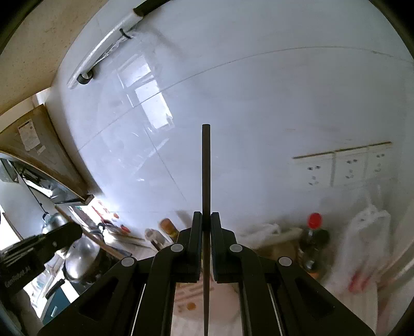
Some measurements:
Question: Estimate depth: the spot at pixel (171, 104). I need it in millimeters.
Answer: approx. 240 millimeters

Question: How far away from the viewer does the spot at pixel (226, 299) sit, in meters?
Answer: approx. 0.270 meters

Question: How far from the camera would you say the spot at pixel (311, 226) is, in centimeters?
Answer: approx. 25.8 centimeters

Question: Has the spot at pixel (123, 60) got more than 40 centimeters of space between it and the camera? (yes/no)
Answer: no

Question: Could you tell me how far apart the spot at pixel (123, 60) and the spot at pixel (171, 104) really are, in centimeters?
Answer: approx. 13.4 centimeters

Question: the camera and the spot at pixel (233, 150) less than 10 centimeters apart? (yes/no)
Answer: no

